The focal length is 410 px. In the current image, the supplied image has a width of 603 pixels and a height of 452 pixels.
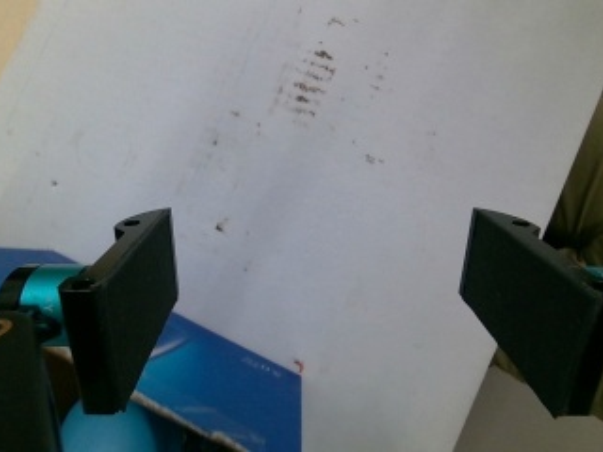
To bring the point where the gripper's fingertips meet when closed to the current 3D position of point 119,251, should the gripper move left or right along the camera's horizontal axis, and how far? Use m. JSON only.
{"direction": "left", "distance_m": 0.042}

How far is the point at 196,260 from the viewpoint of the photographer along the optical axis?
347mm

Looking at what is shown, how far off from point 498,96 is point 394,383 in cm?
26.1

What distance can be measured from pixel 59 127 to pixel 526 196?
1.359 feet

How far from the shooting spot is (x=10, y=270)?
0.24m

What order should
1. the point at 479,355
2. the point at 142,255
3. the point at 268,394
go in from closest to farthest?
the point at 142,255
the point at 268,394
the point at 479,355

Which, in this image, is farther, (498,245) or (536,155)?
(536,155)

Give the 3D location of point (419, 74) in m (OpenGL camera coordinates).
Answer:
(0.103, 0.133, -0.362)

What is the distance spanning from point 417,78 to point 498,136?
8.6cm

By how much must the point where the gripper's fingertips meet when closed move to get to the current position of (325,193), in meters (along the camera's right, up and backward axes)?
(0.014, 0.035, -0.240)

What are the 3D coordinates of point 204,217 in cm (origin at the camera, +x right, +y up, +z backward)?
(-8.4, 0.7, -35.0)

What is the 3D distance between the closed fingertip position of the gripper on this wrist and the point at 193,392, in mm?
148

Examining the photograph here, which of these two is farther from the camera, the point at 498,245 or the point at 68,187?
the point at 68,187

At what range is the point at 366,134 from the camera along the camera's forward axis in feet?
1.17

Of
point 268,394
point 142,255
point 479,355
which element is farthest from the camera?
point 479,355

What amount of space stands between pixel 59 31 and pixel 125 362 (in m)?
0.40

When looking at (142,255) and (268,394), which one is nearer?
(142,255)

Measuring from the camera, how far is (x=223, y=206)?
1.150 ft

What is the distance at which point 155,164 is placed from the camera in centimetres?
35.3

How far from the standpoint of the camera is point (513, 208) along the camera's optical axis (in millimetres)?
354

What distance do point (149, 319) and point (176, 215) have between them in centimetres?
27.3

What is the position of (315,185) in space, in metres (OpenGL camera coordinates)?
(0.012, 0.035, -0.353)

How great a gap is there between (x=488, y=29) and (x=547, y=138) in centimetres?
10.9

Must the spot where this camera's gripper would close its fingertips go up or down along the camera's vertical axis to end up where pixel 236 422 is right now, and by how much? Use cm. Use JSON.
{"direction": "down", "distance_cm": 9.3}

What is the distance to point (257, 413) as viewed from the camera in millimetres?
226

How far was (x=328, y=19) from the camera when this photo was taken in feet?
1.20

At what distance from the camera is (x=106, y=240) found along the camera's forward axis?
0.35m
